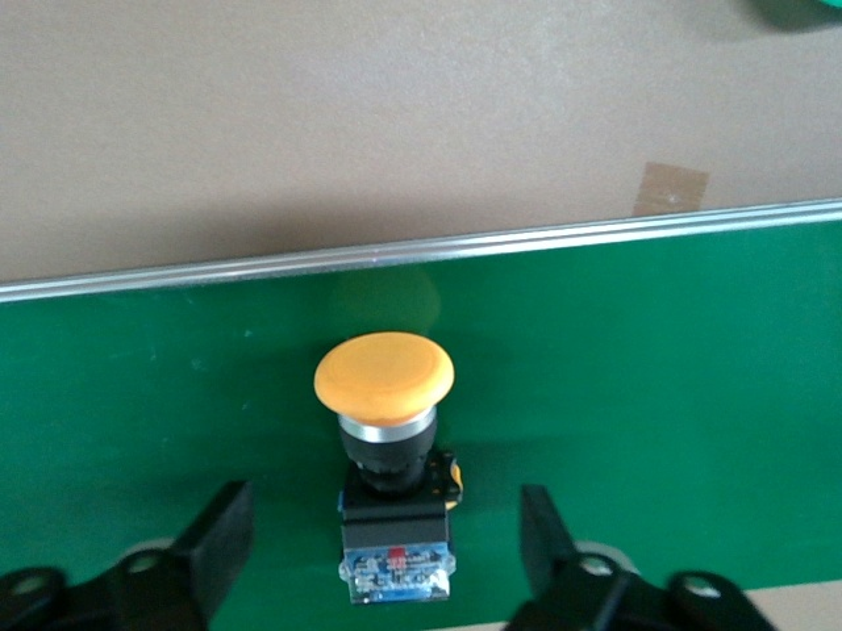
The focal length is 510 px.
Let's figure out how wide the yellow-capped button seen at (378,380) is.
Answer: 4.0 centimetres.
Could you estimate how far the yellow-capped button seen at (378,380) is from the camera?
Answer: 14.6 centimetres.
